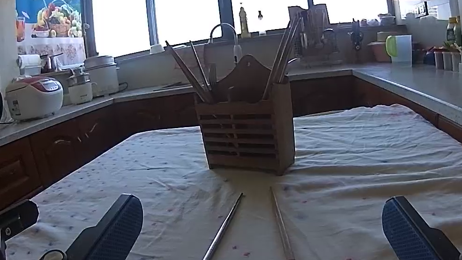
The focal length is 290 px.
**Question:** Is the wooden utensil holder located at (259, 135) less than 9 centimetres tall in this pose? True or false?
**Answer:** False.

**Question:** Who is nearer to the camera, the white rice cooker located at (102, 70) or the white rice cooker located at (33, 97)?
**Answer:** Looks like the white rice cooker located at (33, 97).

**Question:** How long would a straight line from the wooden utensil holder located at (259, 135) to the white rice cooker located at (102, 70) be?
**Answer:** About 188 centimetres.

